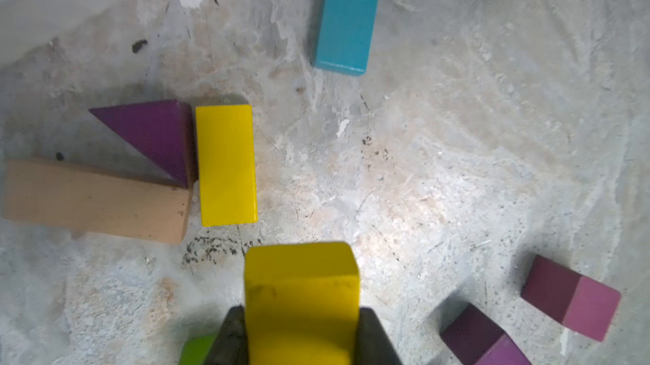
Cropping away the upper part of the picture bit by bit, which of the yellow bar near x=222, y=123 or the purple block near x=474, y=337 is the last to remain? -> the purple block
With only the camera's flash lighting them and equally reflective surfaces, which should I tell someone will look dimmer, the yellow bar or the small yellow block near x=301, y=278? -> the yellow bar
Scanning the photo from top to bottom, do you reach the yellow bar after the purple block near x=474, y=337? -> no
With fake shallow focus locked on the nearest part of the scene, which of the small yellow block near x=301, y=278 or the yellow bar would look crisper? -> the small yellow block
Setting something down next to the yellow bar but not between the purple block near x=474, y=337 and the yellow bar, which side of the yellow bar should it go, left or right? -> left
